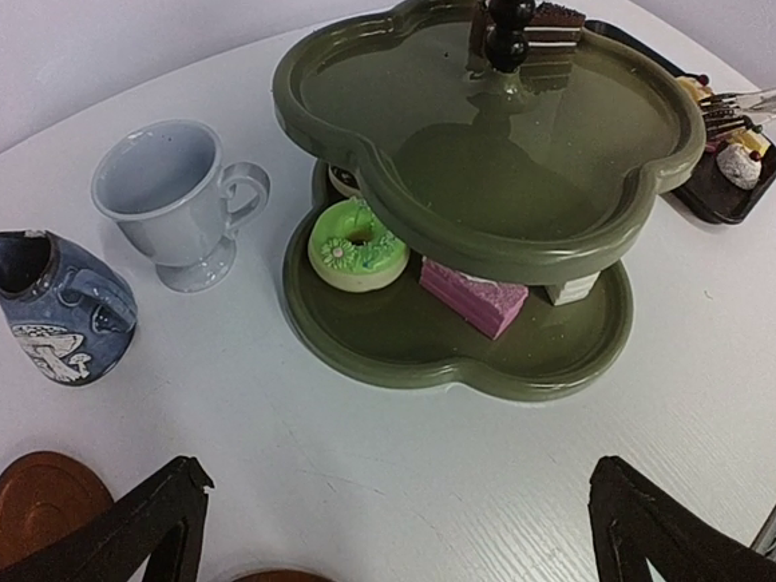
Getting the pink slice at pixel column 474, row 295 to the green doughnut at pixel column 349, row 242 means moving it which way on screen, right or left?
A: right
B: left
B
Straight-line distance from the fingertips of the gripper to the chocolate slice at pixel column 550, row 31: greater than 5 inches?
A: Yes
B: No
A
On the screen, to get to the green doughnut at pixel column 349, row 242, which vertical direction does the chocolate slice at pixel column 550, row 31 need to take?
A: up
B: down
B
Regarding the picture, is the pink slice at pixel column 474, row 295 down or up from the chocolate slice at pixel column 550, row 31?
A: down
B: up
A
